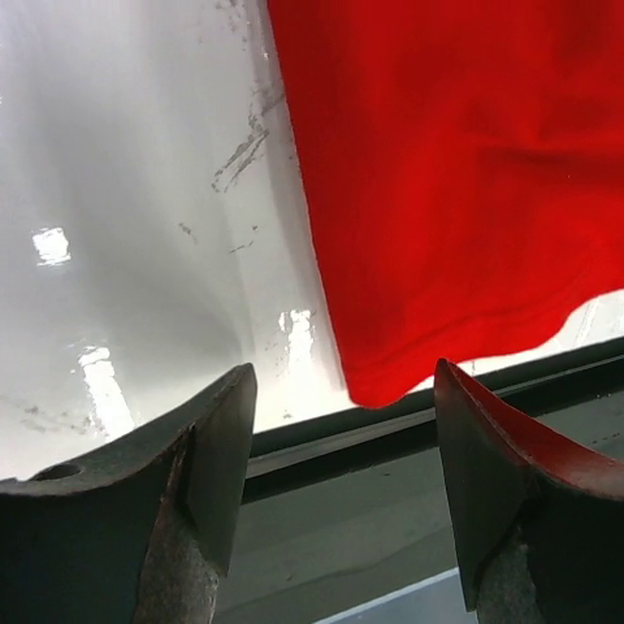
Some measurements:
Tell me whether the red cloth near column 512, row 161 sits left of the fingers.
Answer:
No.
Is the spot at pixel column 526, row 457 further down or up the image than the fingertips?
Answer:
In the image, the spot at pixel column 526, row 457 appears further down.
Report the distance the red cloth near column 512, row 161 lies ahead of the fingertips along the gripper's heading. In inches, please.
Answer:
Around 1.7 inches to go.
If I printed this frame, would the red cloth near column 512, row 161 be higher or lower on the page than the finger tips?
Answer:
The red cloth near column 512, row 161 is higher in the frame.
